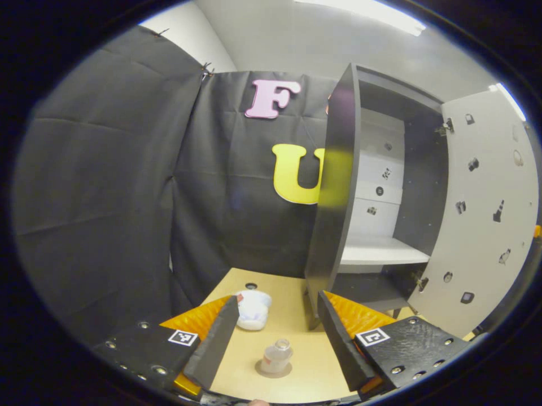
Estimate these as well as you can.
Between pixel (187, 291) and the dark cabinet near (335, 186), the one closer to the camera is the dark cabinet near (335, 186).
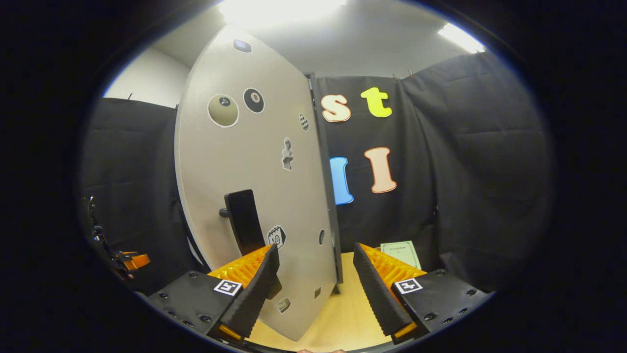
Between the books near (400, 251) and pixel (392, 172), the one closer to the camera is the books near (400, 251).
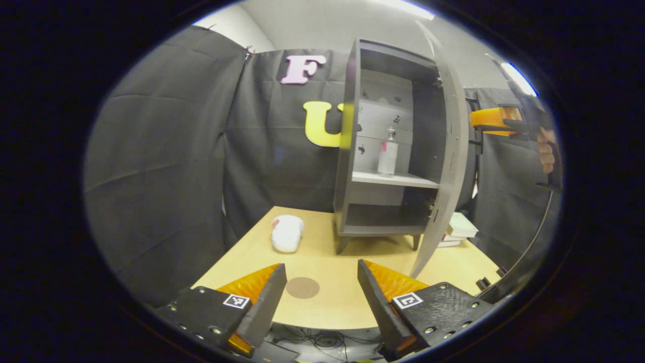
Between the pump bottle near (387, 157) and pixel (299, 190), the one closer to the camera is the pump bottle near (387, 157).
